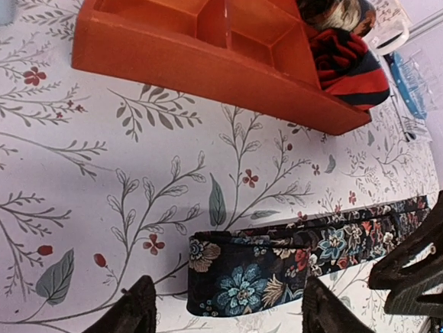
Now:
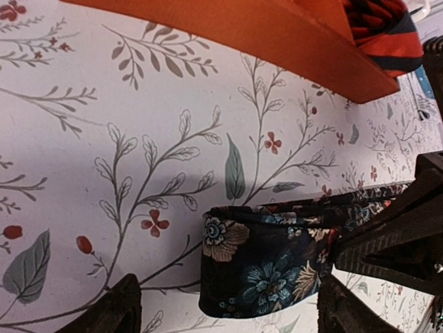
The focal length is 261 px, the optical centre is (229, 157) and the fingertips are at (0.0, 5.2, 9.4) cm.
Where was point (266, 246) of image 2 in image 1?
[235, 261]
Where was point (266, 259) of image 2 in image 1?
[236, 271]
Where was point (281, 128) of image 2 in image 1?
[258, 165]
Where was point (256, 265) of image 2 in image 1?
[227, 275]
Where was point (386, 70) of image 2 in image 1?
[355, 105]
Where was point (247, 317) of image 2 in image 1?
[222, 316]
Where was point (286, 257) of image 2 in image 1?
[254, 270]
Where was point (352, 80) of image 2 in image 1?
[323, 118]
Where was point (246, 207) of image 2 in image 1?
[226, 231]
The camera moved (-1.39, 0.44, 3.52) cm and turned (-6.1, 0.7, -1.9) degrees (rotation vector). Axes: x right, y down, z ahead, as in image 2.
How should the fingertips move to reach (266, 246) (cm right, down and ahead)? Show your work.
Same point in image 1: (235, 261)
Lens distortion: small
Corrected for the turn = (235, 261) rotated by (6.1, -0.7, 1.9) degrees = (229, 230)
Disparity in x = 229 - 266 = -37 px
Pixels from centre = 229 - 229 = 0 px
Depth = (focal length * move right - pixels from centre * move ahead) / disparity = (261 * (-1.39) - 0 * 3.52) / (-37) = (-362.79 - 0) / (-37) = -362.79 / (-37) = 9.8 cm
Right of the camera ~ 1.5 cm
Down from the camera ~ 3.5 cm
Offset = (right, down, depth) - fingertips = (1.5, 3.5, 9.8) - (0.0, 5.2, 9.4) = (1.5, -1.7, 0.4) cm
Between the fingers? maybe
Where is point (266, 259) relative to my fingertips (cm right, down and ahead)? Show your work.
Same point in image 1: (236, 271)
Lens distortion: small
Corrected for the turn = (236, 271) rotated by (6.1, -0.7, 1.9) degrees = (229, 239)
Disparity in x = 229 - 266 = -37 px
Pixels from centre = 229 - 229 = 0 px
Depth = (focal length * move right - pixels from centre * move ahead) / disparity = (261 * (-1.39) - 0 * 3.52) / (-37) = (-362.79 - 0) / (-37) = -362.79 / (-37) = 9.8 cm
Right of the camera ~ 1.5 cm
Down from the camera ~ 4.1 cm
Offset = (right, down, depth) - fingertips = (1.5, 4.1, 9.8) - (0.0, 5.2, 9.4) = (1.5, -1.1, 0.4) cm
Between the fingers? maybe
